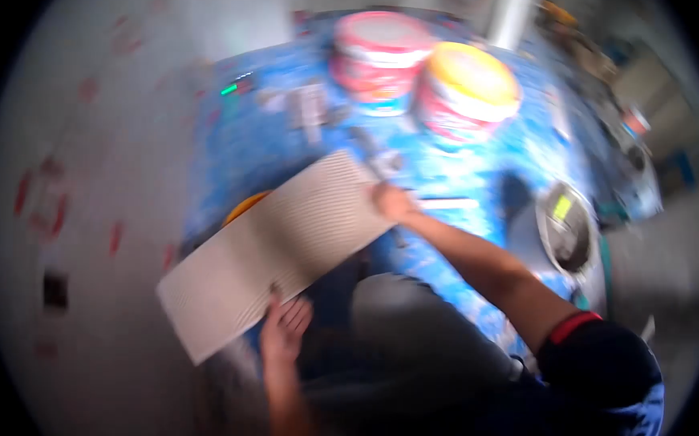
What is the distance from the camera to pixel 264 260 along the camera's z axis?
0.481 m

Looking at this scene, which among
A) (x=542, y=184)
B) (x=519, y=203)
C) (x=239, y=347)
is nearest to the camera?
(x=239, y=347)

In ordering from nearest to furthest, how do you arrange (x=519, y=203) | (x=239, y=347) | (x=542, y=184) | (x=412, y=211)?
(x=412, y=211) → (x=239, y=347) → (x=519, y=203) → (x=542, y=184)

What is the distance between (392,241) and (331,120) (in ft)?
1.516

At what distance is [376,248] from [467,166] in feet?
1.575

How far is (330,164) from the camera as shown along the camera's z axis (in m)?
0.545

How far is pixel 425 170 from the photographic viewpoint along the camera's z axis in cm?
86.3

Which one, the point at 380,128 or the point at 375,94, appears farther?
the point at 380,128

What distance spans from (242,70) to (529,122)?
1.433 metres

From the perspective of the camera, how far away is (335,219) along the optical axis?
519mm

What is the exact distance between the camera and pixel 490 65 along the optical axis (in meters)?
0.584

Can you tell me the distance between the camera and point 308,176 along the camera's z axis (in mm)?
529

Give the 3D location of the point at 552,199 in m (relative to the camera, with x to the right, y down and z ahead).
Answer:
(0.643, -0.063, 0.587)

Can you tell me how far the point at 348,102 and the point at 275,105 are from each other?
29.1cm

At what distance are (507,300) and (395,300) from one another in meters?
0.174

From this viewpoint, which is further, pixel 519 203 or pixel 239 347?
pixel 519 203

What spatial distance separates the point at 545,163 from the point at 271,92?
1.356m

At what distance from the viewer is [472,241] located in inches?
14.45

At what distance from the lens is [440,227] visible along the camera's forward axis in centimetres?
40.8

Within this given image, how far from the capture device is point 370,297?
0.363m

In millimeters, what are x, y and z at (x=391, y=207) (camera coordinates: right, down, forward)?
(82, -21, 480)

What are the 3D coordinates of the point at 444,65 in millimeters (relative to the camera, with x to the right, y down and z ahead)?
(277, -452, 584)
